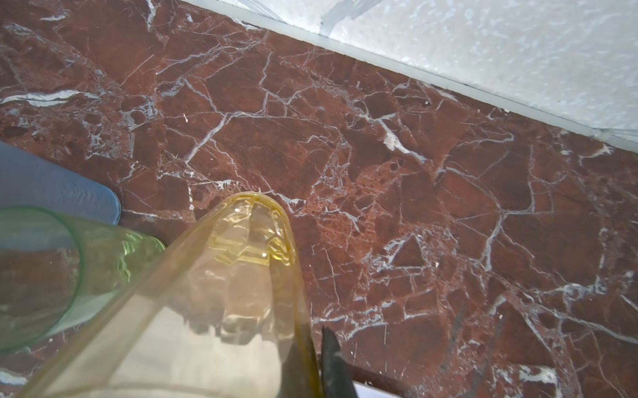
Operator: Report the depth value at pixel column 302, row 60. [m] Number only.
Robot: 0.350
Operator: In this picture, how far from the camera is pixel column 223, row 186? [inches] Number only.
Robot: 12.1
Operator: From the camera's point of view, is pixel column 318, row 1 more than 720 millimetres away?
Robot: no
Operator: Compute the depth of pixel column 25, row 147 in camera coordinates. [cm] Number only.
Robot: 28.6
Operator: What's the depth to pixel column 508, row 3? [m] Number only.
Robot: 0.287
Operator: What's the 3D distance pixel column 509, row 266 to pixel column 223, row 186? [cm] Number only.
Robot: 39.4
